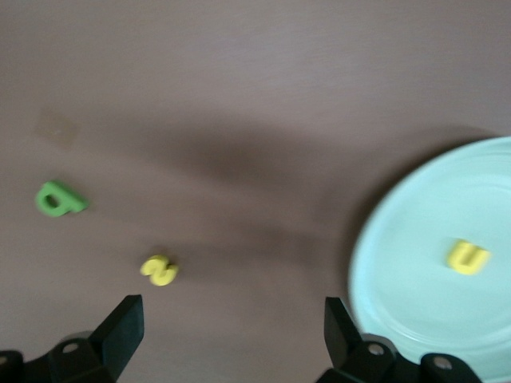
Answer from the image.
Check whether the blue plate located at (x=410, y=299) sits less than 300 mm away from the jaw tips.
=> yes
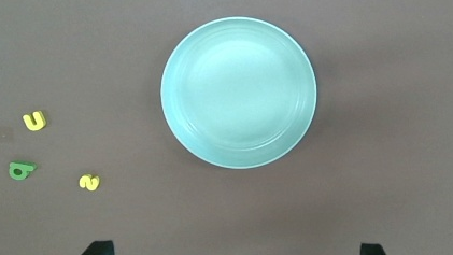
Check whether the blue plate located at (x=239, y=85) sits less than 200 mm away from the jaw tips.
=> no
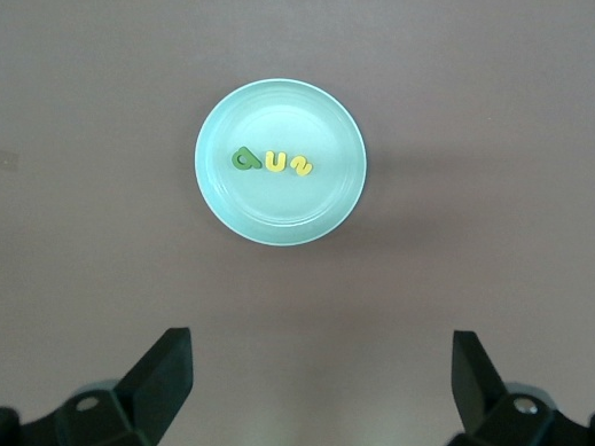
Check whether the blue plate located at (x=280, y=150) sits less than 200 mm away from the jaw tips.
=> no
